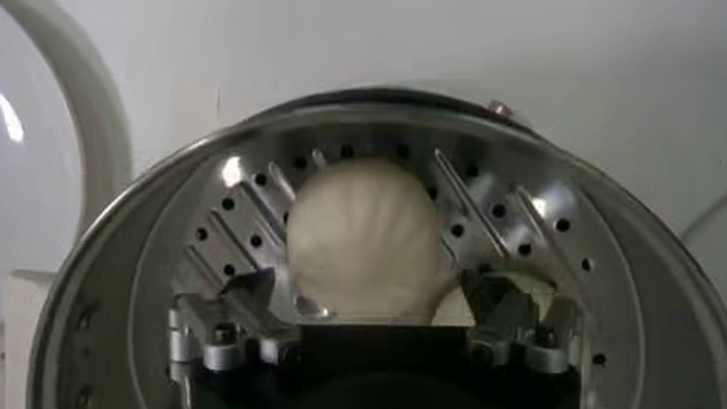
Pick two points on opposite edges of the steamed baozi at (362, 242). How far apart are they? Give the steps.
Actual span: about 7.6 cm
Edges: (291, 256), (438, 228)
Span in the image = sqrt((438 - 291)^2 + (256 - 228)^2) = 150 px
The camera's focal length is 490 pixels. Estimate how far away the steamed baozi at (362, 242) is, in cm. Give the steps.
Distance = focal length * actual span / span in the image = 490 * 7.6 / 150 = 24.8 cm
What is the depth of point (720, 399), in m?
0.19
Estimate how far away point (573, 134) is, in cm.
37.7
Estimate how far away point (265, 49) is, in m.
0.38
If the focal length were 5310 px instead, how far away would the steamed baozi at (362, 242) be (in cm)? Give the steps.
Distance = focal length * actual span / span in the image = 5310 * 7.6 / 150 = 269.0 cm
